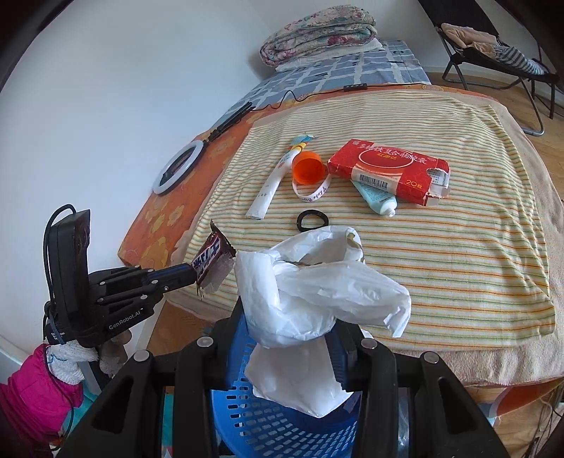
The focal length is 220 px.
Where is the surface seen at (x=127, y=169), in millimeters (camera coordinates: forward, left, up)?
(655, 615, 299)

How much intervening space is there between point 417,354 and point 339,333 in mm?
128

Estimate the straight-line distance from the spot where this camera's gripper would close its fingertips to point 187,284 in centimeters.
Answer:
13.2

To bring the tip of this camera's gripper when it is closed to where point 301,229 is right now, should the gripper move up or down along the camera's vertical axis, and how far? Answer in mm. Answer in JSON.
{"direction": "up", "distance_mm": 56}

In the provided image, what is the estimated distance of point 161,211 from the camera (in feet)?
1.91

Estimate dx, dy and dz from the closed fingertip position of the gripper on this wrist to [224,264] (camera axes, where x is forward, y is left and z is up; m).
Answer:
(0.067, 0.057, 0.018)

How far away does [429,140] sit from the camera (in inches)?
9.78

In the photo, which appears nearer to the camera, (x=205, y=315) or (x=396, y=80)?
(x=205, y=315)

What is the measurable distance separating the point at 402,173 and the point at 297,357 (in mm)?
224

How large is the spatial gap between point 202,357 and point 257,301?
3.8 centimetres

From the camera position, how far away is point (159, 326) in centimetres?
79.3

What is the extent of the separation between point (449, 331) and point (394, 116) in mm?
360

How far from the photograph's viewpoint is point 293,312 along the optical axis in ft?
0.31

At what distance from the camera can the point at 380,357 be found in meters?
0.07

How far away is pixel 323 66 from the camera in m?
0.82

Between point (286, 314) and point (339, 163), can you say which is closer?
point (286, 314)

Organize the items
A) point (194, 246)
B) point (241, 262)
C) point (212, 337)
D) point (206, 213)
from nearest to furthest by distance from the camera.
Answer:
point (212, 337) → point (241, 262) → point (194, 246) → point (206, 213)

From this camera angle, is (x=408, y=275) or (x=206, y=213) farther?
(x=206, y=213)

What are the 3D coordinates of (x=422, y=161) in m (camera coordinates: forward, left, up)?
(0.219, -0.176, 0.105)

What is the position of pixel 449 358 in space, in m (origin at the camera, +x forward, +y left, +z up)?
(0.131, -0.148, -0.102)

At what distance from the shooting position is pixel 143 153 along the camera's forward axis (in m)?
0.69

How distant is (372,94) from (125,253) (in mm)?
865

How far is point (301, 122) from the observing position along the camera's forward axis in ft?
1.38

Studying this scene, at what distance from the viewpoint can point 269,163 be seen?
1.269 feet

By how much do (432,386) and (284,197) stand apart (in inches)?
11.93

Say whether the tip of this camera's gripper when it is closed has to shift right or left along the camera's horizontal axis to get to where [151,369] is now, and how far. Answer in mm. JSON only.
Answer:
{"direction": "left", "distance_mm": 49}

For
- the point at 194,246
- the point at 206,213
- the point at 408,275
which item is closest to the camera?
the point at 408,275
